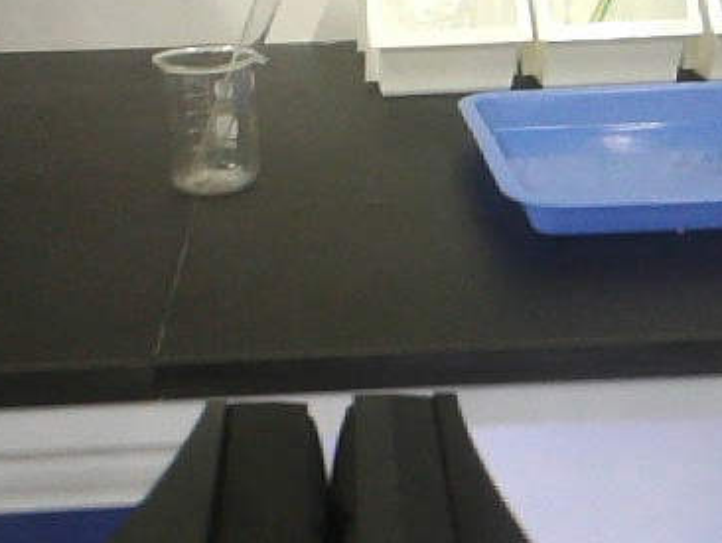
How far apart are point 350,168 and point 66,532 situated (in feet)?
1.12

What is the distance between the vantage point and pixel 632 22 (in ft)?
2.98

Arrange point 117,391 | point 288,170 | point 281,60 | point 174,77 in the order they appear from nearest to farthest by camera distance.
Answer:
point 117,391, point 174,77, point 288,170, point 281,60

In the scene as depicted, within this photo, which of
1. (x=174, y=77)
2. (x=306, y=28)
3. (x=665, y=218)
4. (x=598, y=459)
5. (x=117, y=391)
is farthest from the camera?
(x=306, y=28)

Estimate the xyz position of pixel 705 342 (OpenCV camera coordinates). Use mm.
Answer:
(180, 37, 525)

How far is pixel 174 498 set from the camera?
9.9 cm

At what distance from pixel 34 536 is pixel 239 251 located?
207 mm

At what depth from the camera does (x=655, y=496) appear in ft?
3.38

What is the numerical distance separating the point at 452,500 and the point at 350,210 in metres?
0.59

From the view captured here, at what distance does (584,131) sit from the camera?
82.3 cm

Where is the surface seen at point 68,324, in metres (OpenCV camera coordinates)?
(-0.166, 0.030, 0.550)

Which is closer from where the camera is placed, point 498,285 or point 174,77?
point 498,285

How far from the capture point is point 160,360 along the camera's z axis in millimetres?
514

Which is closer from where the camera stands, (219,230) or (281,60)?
(219,230)

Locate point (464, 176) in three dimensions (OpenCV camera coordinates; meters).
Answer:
(0.078, -0.071, 0.741)

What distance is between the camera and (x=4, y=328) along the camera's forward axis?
1.795ft

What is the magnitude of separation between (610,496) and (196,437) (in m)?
0.98

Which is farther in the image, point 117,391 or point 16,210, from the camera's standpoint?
point 16,210

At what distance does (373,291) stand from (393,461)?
1.550ft

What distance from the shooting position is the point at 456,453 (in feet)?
0.36

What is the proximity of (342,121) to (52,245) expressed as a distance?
1.052 feet

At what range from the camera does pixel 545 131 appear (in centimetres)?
82.3

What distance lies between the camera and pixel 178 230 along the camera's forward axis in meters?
0.66
